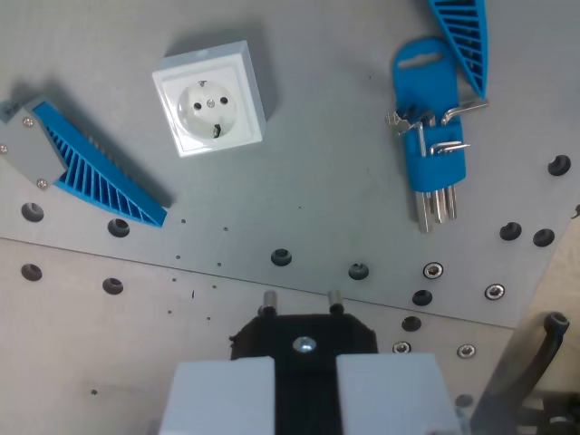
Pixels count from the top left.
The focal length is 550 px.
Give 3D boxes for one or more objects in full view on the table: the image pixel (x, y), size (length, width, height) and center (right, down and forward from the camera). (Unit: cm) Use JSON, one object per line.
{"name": "white power socket", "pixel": [209, 98], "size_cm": [6.3, 6.2, 5.1], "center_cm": [-5.3, -8.7, 39.0]}

